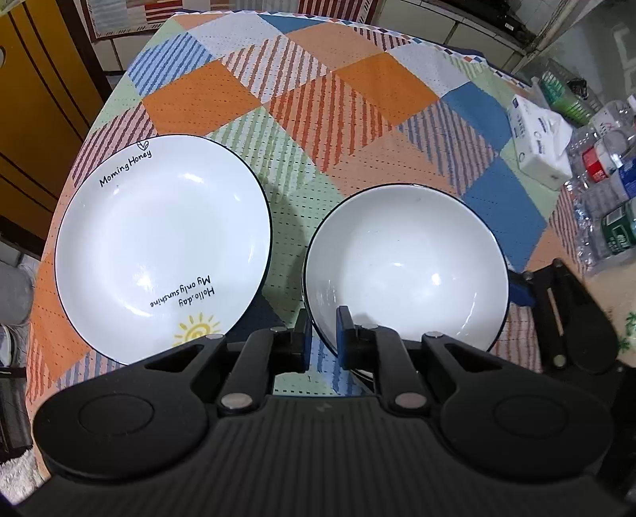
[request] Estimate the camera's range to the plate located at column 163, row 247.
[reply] From where the picture was taken, the plate located at column 163, row 247 is about 230 millimetres away.
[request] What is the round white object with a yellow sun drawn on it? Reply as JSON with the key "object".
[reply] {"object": "plate"}
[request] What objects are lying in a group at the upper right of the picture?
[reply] Plastic bottles
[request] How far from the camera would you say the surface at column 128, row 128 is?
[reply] By my estimate, the surface at column 128, row 128 is 287 millimetres from the camera.
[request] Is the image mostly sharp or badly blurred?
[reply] Mostly sharp
